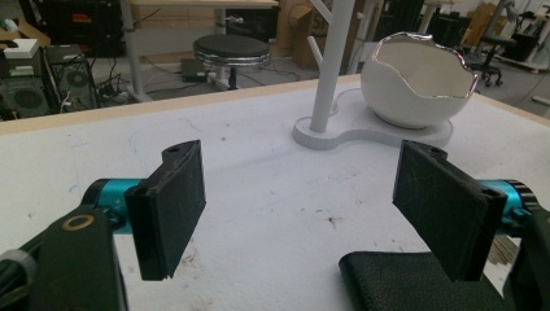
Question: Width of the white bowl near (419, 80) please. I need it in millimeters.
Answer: 121 millimeters

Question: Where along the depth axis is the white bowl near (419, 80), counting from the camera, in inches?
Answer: 16.0 inches

